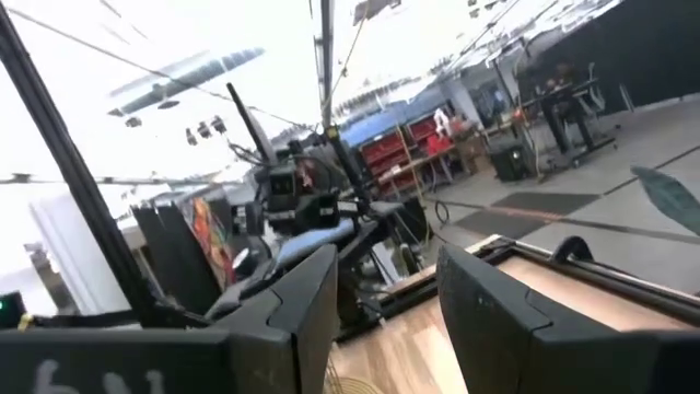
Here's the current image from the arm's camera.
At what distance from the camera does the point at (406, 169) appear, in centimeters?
513.0

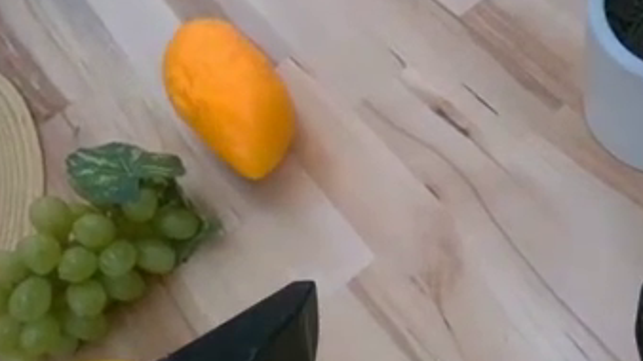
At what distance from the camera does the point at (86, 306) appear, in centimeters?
32.3

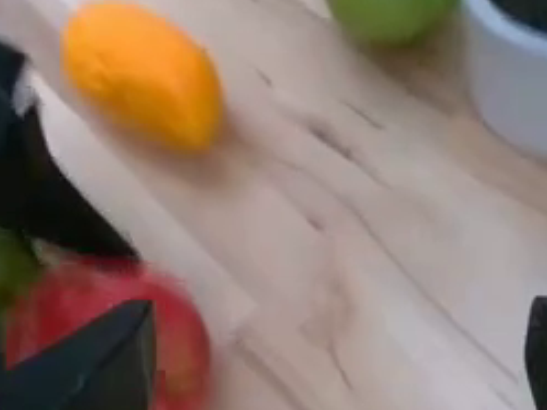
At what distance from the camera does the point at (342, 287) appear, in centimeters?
31.3

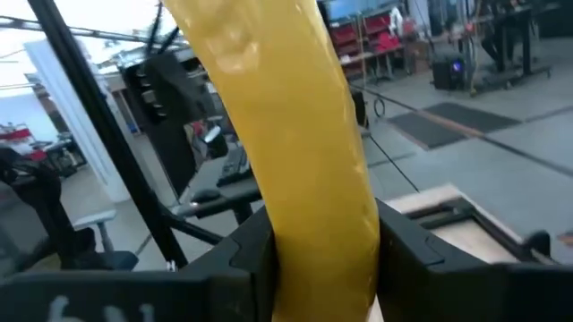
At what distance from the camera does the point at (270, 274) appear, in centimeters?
7.8

